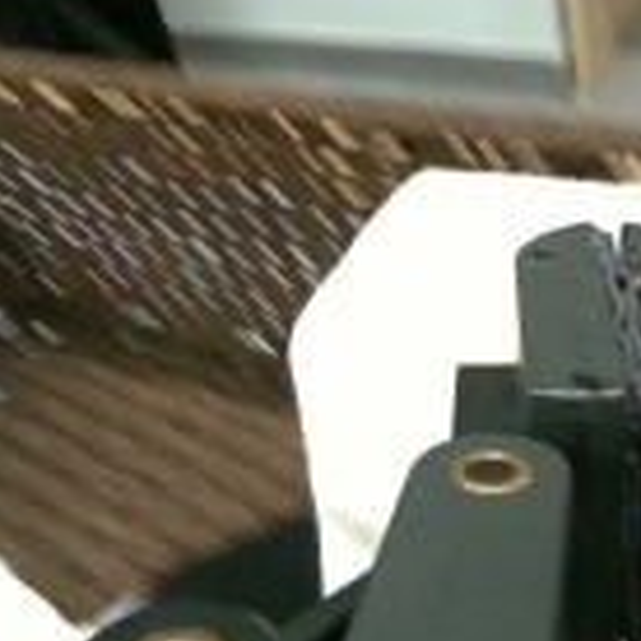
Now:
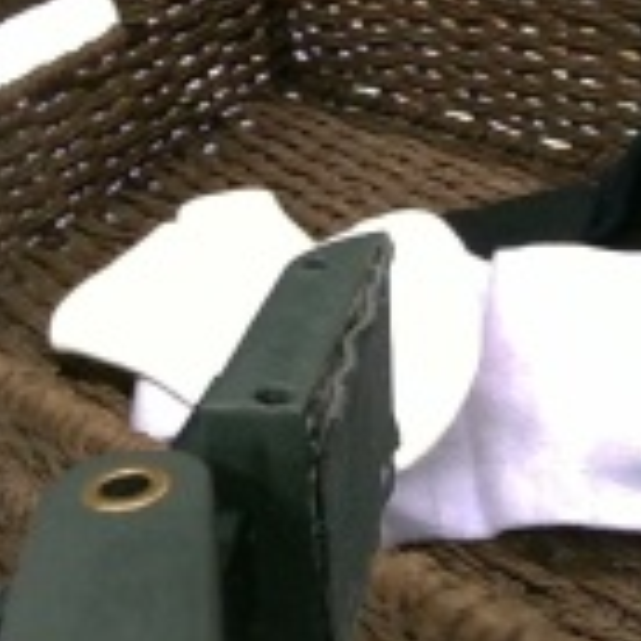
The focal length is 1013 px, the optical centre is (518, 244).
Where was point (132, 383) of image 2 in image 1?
out of view
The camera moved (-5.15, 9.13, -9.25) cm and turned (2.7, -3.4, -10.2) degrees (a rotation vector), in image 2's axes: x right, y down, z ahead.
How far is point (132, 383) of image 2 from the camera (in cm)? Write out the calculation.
Same point in image 1: out of view, so can't triangulate
Estimated depth ≈ 32.1 cm
